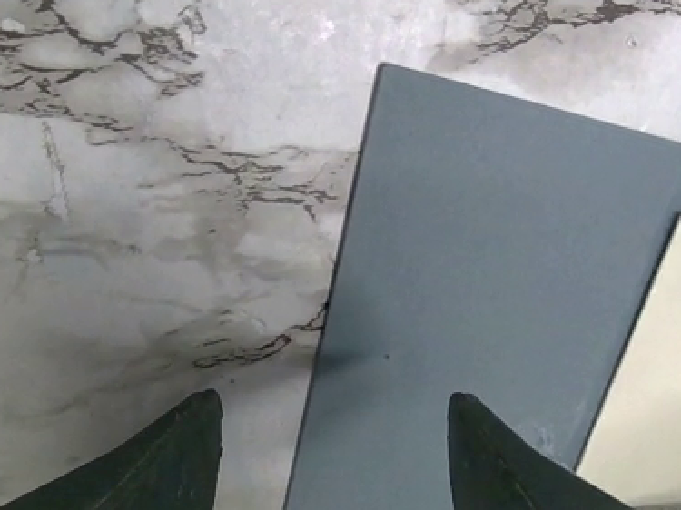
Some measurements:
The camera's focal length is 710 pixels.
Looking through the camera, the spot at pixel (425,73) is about 15.2 centimetres away.
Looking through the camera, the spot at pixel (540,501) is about 8.5 centimetres away.
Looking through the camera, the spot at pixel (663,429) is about 22.0 centimetres away.
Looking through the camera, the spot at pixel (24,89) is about 12.1 centimetres away.
